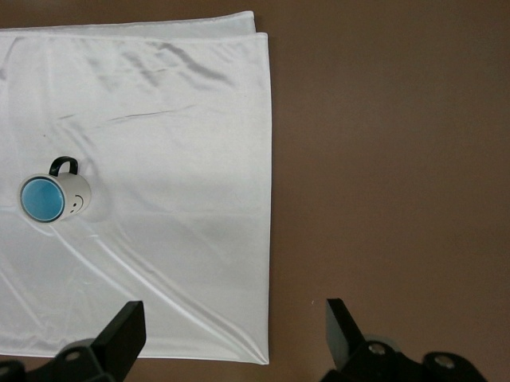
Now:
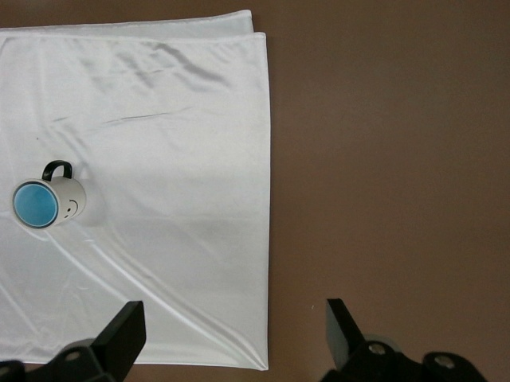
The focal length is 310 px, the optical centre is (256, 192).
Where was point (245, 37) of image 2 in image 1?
[247, 37]
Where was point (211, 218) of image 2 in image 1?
[213, 214]
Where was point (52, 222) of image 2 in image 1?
[58, 217]
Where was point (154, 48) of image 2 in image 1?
[159, 47]
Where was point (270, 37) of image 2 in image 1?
[272, 37]
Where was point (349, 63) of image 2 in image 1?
[349, 62]
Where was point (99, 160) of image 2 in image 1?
[104, 156]
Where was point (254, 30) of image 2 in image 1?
[256, 30]
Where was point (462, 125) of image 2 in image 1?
[459, 123]
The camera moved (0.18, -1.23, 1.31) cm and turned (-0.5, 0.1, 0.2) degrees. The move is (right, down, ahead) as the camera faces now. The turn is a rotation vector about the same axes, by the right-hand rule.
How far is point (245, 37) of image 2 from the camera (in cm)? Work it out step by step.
In image 1: (247, 37)
Lens distortion: small
Without the rotation = (247, 37) rotated by (0.5, -0.1, -0.2) degrees = (246, 34)
Disparity in y = 34 - 37 = -3 px, too small to triangulate
Depth by eye ≈ 54.7 cm
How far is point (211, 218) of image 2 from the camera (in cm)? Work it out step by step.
In image 1: (213, 214)
Lens distortion: small
Without the rotation = (213, 214) rotated by (0.5, -0.1, -0.2) degrees = (213, 211)
Disparity in y = 211 - 218 = -7 px, too small to triangulate
Depth by eye ≈ 61.3 cm
